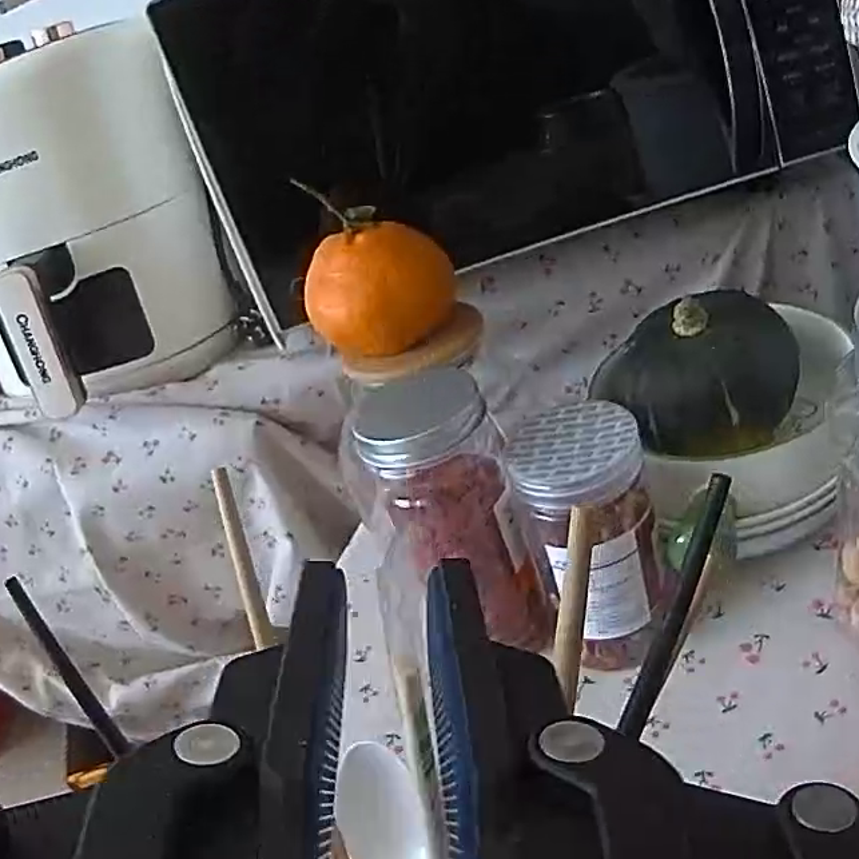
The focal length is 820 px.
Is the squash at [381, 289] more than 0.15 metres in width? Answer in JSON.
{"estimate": false}
